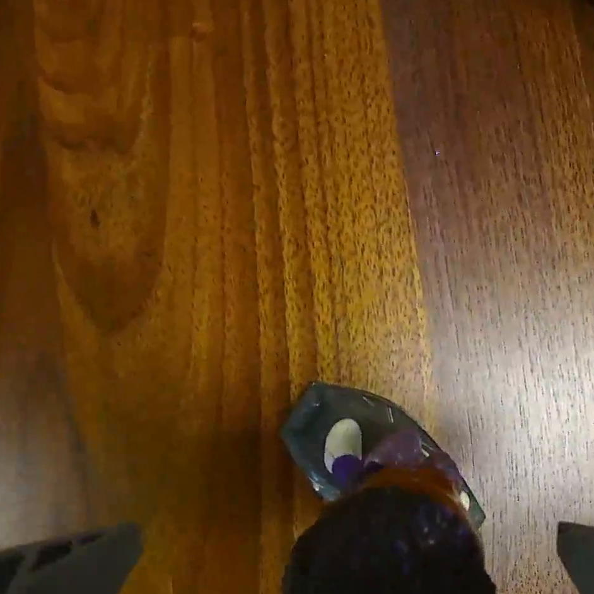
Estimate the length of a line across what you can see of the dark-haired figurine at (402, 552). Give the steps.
Actual size ≈ 3.5 cm
Endpoints: (293, 551), (482, 554)
Size in pixels = √((482 − 293)² + (554 − 551)²) = 189 px
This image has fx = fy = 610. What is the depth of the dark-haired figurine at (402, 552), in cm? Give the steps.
Depth = focal length × actual size / size in pixels = 610 × 3.5 / 189 = 11.3 cm
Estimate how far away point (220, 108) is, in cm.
20.7
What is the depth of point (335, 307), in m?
0.21
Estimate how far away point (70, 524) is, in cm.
21.2
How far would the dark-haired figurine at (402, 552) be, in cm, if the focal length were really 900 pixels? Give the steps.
Depth = focal length × actual size / size in pixels = 900 × 3.5 / 189 = 16.7 cm
